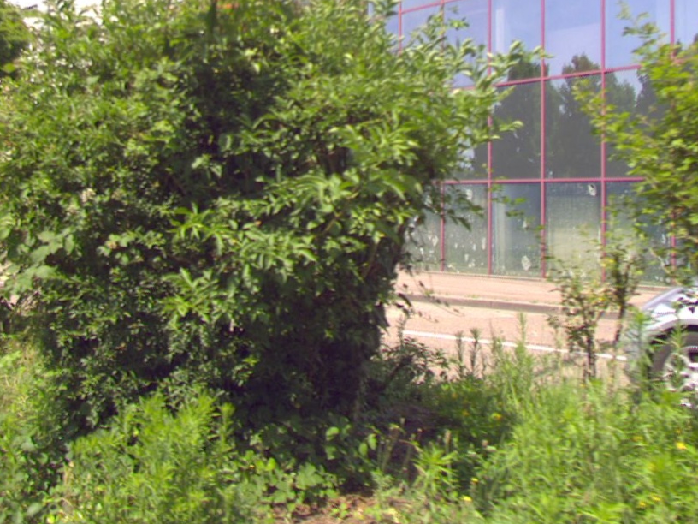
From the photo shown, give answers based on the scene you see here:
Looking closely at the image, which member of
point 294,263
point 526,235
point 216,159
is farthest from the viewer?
point 526,235

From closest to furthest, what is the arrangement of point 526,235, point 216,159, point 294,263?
point 294,263, point 216,159, point 526,235

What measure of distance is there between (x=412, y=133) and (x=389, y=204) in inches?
17.4

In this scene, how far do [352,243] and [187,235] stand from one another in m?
0.72

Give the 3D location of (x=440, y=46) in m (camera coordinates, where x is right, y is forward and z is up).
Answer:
(0.31, 2.93, 0.72)

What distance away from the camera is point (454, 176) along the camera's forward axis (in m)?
3.41

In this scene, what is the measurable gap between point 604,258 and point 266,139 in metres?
1.61

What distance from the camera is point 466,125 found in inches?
124

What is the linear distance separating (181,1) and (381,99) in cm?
88

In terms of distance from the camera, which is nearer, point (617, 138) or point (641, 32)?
point (641, 32)

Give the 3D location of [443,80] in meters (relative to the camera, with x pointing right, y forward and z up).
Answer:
(0.34, 3.16, 0.65)

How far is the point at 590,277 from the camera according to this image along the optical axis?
144 inches

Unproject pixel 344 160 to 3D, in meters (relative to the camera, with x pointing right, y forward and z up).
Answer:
(-0.02, 3.31, 0.38)

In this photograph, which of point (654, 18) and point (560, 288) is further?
point (560, 288)

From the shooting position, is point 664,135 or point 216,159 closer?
point 216,159

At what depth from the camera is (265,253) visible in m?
3.21

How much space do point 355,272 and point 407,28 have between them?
35.6 inches

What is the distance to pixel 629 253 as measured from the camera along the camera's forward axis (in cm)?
374

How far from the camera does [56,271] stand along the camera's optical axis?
21.4 feet

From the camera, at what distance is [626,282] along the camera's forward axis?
147 inches

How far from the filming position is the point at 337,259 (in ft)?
10.4

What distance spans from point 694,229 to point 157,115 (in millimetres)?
2197

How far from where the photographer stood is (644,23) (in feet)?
10.9
